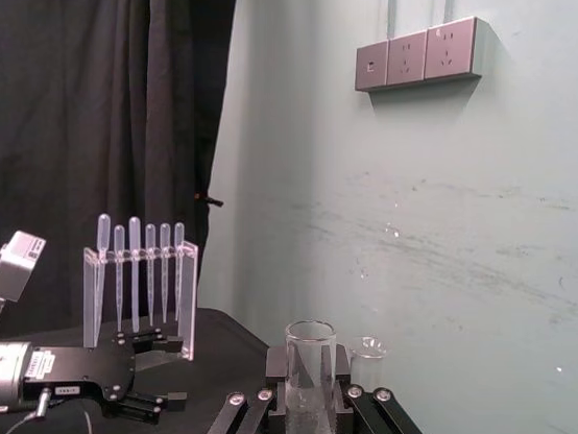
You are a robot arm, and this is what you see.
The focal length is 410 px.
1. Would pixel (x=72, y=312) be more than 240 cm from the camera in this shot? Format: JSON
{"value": false}
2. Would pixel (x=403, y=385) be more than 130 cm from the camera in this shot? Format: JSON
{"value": false}
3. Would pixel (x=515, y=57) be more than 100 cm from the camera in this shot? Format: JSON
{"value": false}
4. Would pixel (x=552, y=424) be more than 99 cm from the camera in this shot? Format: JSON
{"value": false}
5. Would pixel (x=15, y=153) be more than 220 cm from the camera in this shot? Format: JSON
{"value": false}
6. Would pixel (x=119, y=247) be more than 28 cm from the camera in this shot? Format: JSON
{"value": true}
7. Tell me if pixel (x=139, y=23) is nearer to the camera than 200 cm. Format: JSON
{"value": true}
